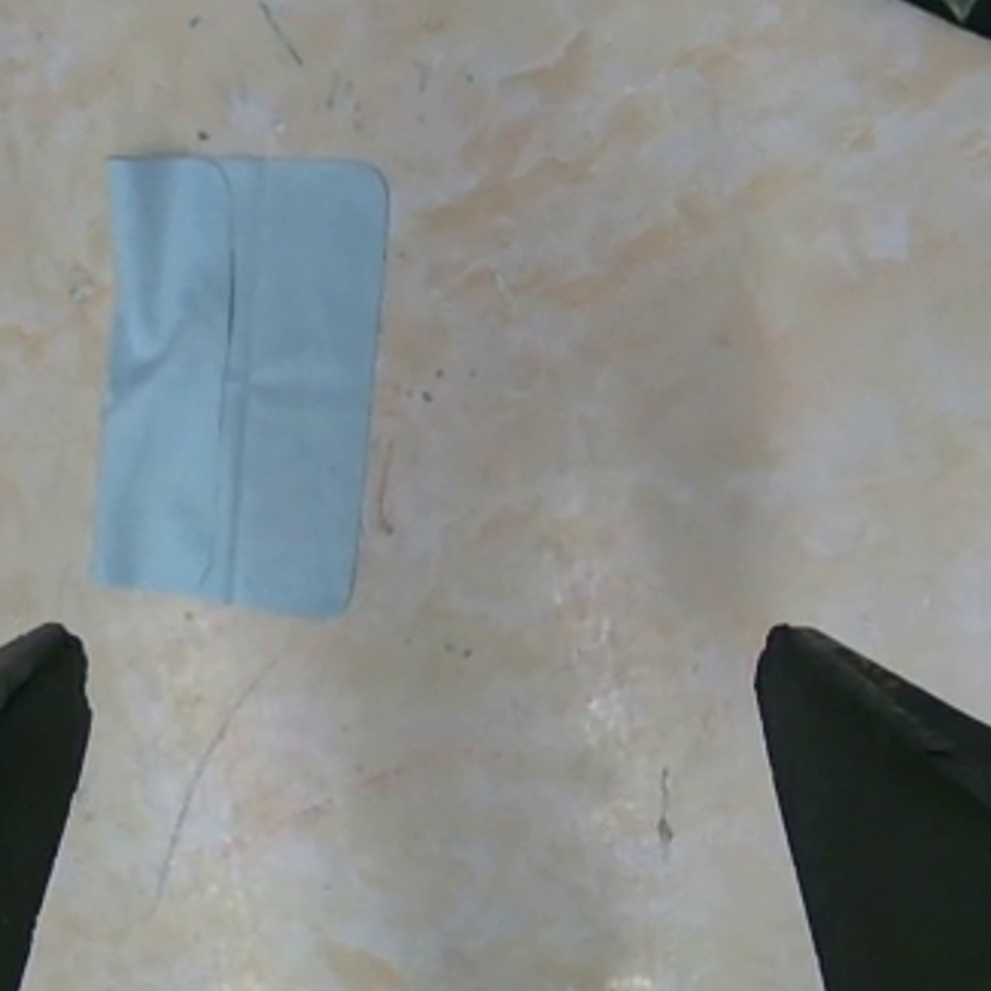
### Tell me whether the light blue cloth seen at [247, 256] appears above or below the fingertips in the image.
In the image, the light blue cloth seen at [247, 256] is above the fingertips.

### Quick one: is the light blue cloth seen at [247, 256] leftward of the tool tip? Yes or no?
Yes

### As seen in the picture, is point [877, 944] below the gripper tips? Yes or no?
Yes.

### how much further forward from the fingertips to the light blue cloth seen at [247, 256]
Looking down the gripper's axis, the fingertips are behind the light blue cloth seen at [247, 256] by 21 centimeters.

